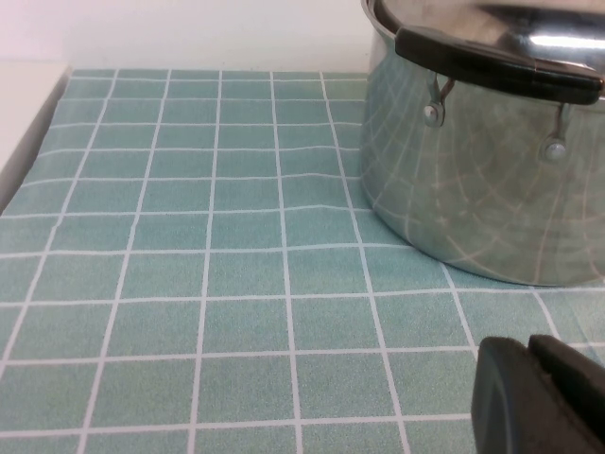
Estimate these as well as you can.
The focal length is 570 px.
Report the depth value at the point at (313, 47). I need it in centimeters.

Approx. 56.4 centimeters

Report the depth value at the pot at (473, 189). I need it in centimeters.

Approx. 30.8 centimeters

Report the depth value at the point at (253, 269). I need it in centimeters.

Approx. 34.3 centimeters

